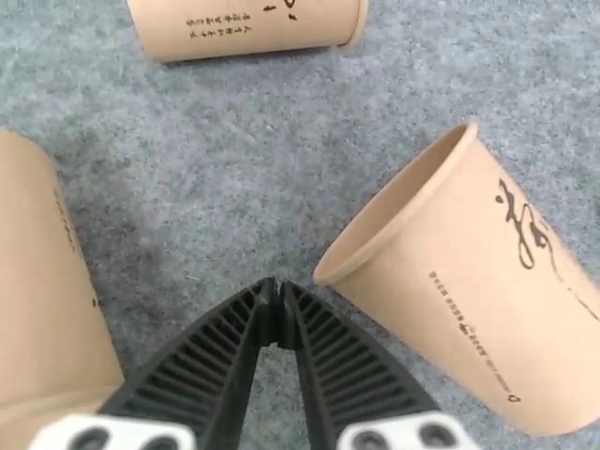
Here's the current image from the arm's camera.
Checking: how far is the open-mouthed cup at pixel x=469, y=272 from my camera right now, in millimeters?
115 mm
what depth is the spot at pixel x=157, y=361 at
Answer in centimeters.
9.2 cm
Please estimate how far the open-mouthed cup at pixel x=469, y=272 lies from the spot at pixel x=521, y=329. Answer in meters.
0.022 m
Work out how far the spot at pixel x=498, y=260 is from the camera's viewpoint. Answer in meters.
0.116 m
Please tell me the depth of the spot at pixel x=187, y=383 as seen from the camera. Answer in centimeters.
9.0 cm
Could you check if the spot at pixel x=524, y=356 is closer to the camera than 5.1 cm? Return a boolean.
false
